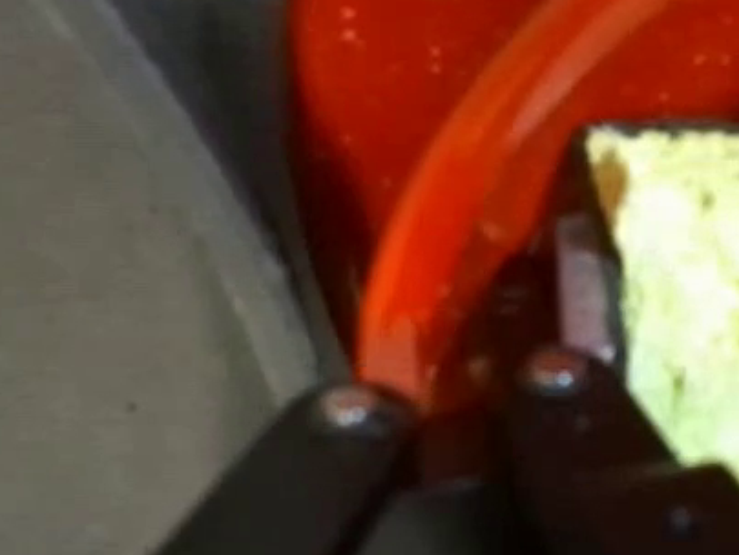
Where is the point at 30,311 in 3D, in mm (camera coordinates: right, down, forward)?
(-54, 5, 228)

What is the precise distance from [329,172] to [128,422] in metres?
0.082

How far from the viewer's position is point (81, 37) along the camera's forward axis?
0.126 meters

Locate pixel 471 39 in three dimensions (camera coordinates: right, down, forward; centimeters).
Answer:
(1.2, -2.9, 16.1)

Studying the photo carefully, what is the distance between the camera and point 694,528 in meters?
0.098

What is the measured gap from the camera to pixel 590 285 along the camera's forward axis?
145mm

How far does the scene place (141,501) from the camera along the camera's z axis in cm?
24.8

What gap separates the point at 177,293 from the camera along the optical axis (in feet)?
0.707

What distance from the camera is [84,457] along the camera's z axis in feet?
0.803

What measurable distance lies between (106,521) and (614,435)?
6.13 inches

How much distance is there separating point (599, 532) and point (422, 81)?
79 mm

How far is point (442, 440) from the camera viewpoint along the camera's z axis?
0.412ft

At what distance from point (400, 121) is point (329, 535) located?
7.2cm

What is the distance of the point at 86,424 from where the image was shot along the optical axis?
24.0 centimetres

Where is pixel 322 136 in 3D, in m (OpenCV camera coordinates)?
(-0.006, -0.018, 0.170)

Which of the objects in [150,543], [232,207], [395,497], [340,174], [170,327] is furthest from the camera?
[150,543]

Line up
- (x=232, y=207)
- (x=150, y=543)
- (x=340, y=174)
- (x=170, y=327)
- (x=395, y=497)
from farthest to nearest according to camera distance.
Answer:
(x=150, y=543), (x=170, y=327), (x=340, y=174), (x=232, y=207), (x=395, y=497)

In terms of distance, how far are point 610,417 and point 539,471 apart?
0.010 metres

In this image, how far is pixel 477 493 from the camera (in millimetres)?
120

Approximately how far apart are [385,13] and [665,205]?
41mm

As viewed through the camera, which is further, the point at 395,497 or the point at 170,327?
the point at 170,327

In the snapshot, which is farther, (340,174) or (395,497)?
(340,174)
